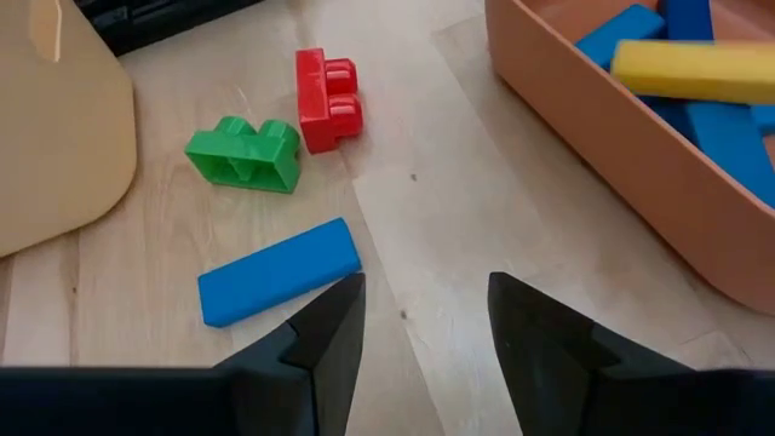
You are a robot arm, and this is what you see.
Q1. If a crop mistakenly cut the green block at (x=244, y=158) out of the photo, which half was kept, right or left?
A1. right

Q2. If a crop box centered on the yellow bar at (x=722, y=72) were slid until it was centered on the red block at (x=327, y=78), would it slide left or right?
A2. left

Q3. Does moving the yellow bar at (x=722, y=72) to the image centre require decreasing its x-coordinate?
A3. yes

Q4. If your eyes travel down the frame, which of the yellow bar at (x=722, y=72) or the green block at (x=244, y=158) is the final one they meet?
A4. the green block

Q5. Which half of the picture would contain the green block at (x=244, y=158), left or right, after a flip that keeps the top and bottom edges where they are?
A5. right

